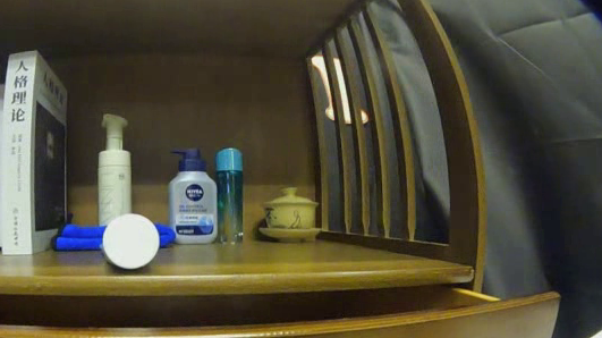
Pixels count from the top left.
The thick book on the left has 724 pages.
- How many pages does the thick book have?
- 724 pages
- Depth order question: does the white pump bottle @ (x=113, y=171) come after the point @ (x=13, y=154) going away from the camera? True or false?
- true
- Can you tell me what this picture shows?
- A wooden shelf holds a thick book, a blue cloth, a round white object, several bottles and a small lidded cup, with slatted wood at the right side.
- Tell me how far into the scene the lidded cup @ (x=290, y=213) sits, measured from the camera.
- ~0.575 m
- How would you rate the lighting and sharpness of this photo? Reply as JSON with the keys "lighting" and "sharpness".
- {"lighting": "dim", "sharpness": "slightly soft"}
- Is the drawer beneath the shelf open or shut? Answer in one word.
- Open
